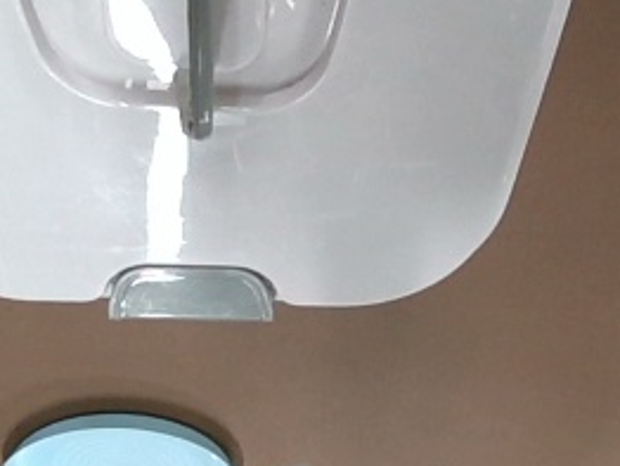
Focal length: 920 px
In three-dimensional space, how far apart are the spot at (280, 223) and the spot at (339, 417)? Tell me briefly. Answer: Approximately 38.9 centimetres.
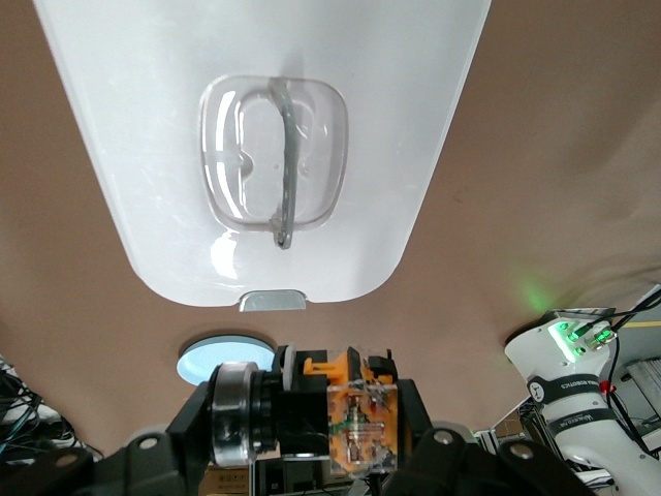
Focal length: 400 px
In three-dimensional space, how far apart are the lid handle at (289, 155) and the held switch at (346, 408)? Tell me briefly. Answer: Approximately 16.2 centimetres.
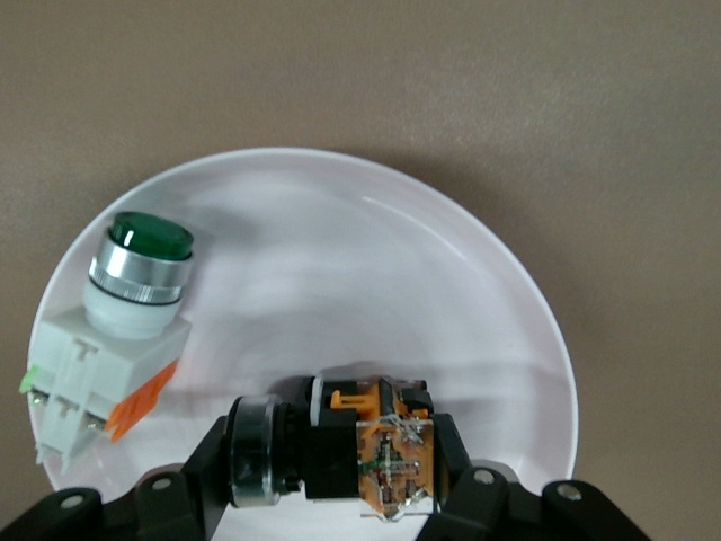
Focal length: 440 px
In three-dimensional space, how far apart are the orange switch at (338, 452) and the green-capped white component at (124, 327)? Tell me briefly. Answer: Approximately 7.3 centimetres.
